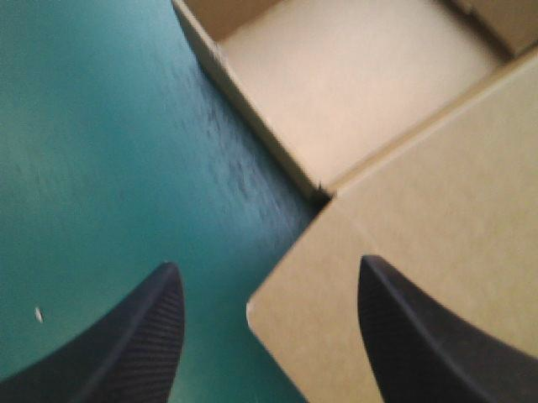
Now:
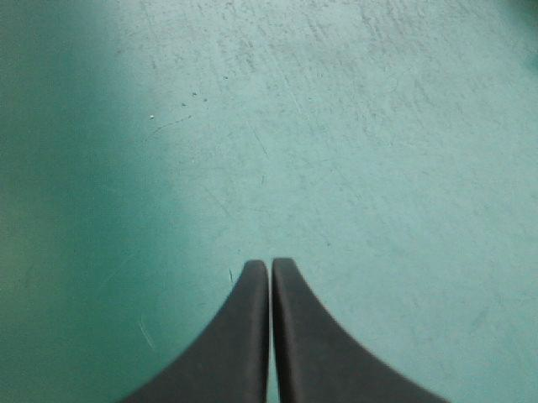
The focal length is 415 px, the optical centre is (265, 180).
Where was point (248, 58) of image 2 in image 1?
[239, 182]
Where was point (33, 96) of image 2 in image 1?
[63, 260]
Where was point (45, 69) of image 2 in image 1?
[64, 227]
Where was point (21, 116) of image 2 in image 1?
[61, 284]
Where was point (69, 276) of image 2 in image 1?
out of view
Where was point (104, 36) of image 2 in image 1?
[103, 177]
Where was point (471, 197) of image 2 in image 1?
hidden
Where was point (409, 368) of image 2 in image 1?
out of view
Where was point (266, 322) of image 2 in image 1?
on the gripper
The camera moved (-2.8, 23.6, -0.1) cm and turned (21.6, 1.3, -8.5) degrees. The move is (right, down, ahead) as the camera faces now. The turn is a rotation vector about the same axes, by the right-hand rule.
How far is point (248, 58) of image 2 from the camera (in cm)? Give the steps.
Match in image 1: (239, 182)
Lens distortion: small
With the camera's turn undone = (239, 182) rotated by (-21.6, -1.3, 8.5) degrees = (215, 341)
Shift in y = 341 - 58 = 283 px
Pixels from centre = 341 - 180 = 161 px
Depth = (focal length * move down - pixels from centre * move ahead) / shift = (415 * 23.6 - 161 * (-0.1)) / 283 = (9794 - (-16.1)) / 283 = 9810.1 / 283 = 34.7 cm
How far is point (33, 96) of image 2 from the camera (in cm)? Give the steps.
Match in image 1: (63, 260)
Lens distortion: small
With the camera's turn undone = (63, 260) rotated by (-21.6, -1.3, 8.5) degrees = (-4, 406)
Shift in y = 406 - 96 = 310 px
Pixels from centre = 406 - 180 = 226 px
Depth = (focal length * move down - pixels from centre * move ahead) / shift = (415 * 23.6 - 226 * (-0.1)) / 310 = (9794 - (-22.6)) / 310 = 9816.6 / 310 = 31.7 cm
